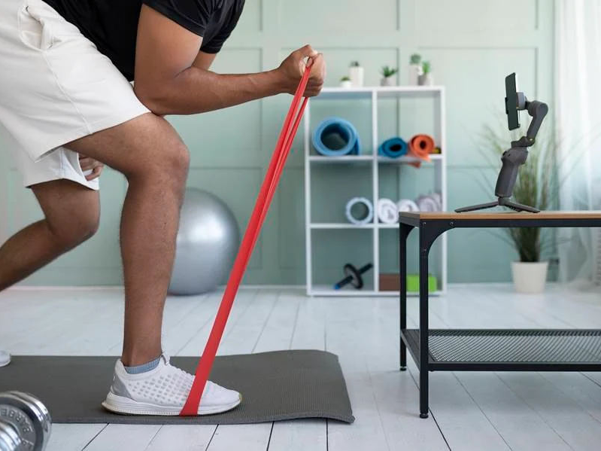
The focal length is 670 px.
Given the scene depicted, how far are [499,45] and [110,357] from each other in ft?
9.94

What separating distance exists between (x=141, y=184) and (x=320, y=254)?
2729 millimetres

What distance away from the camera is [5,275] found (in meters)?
1.74

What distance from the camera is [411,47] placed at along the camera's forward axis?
159 inches

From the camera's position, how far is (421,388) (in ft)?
4.78

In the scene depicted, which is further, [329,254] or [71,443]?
[329,254]

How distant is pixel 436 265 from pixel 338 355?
2017 millimetres

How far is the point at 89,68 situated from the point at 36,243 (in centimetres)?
59

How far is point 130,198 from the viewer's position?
1400 millimetres

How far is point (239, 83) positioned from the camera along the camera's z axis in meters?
1.45

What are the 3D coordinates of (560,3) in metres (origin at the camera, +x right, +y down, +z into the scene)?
(1.49, -1.27, 3.85)

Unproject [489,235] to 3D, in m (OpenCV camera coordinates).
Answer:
(1.14, 0.06, 4.07)

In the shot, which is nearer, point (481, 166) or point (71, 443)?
point (71, 443)

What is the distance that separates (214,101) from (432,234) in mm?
555

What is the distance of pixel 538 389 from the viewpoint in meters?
1.69

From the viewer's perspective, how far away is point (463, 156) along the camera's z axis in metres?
4.03

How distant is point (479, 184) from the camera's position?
4.02 meters

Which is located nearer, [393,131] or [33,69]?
[33,69]

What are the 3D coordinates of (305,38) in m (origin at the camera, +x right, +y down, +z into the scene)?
(0.03, -1.13, 4.05)

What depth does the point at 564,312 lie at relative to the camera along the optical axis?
116 inches

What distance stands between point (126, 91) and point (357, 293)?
242cm
